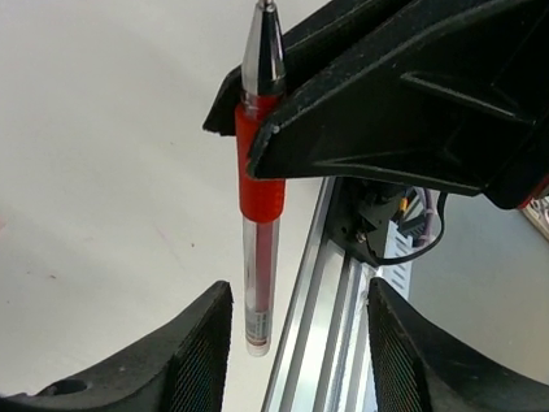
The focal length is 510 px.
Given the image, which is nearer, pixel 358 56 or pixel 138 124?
pixel 358 56

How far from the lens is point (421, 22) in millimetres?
99

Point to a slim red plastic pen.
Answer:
[260, 189]

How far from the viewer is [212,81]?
1.434ft

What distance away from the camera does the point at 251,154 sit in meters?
0.098

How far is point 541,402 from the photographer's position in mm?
61

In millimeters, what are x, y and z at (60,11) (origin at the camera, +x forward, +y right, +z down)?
(365, -148, -135)

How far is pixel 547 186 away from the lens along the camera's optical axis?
0.141 meters

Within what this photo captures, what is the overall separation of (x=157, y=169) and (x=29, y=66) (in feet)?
0.334

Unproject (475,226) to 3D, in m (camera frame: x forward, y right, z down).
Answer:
(0.643, 0.260, 0.027)

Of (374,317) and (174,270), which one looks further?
(174,270)

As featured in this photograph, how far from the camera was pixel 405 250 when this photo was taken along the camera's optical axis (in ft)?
1.707

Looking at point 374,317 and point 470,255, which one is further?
point 470,255

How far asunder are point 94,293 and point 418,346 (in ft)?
0.819

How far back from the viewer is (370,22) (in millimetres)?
105

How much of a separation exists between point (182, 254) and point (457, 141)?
24.8 cm

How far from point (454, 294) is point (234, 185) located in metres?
0.295

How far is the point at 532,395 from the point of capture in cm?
6.5
